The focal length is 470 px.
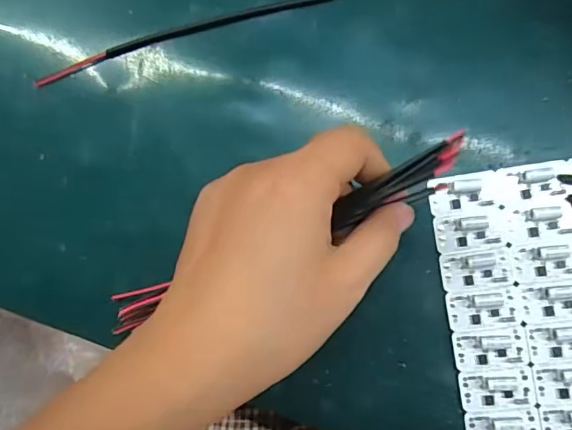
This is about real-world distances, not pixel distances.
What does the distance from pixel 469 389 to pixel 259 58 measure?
0.683 feet

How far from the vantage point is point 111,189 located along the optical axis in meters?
0.283

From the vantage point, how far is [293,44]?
272 mm

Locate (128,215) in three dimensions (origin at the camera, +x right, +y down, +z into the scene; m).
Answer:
(-0.092, 0.001, 0.280)

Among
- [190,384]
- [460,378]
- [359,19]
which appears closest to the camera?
[190,384]

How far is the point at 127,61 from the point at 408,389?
241 millimetres

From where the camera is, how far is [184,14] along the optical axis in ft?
0.942

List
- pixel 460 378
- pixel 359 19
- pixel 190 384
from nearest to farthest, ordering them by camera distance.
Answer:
pixel 190 384 → pixel 460 378 → pixel 359 19

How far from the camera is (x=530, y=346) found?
230 mm

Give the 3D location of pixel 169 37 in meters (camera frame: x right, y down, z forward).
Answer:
(-0.068, -0.103, 0.284)

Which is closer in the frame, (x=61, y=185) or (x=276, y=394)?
(x=276, y=394)

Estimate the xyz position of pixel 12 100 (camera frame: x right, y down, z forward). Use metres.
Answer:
(-0.166, -0.069, 0.294)

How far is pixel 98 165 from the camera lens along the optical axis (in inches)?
11.24

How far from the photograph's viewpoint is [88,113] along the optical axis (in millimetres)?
287

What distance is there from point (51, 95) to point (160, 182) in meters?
0.086

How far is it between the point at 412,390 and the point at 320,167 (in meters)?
0.131

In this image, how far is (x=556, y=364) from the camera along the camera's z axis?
8.91 inches

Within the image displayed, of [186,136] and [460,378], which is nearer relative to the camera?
[460,378]

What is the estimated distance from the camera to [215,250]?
185 millimetres

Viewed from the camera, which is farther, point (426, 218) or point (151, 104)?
point (151, 104)

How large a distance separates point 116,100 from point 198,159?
6.1 cm

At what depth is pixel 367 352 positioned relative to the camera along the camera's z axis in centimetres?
23.8

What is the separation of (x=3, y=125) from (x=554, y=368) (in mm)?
332
